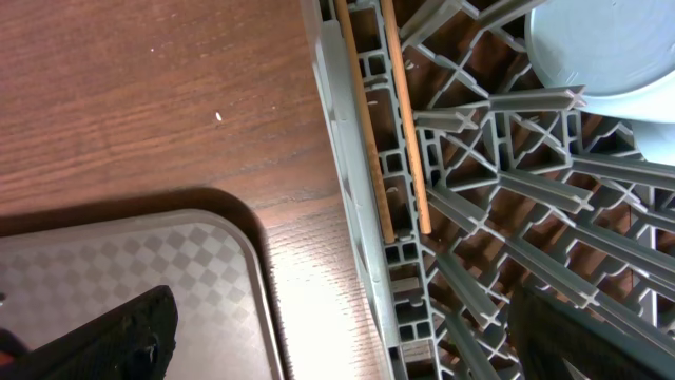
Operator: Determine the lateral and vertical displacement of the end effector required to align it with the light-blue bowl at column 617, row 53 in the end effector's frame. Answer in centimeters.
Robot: 12.8 cm right; 6.3 cm up
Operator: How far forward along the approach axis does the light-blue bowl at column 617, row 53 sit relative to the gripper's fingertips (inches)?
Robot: Roughly 3.7 in
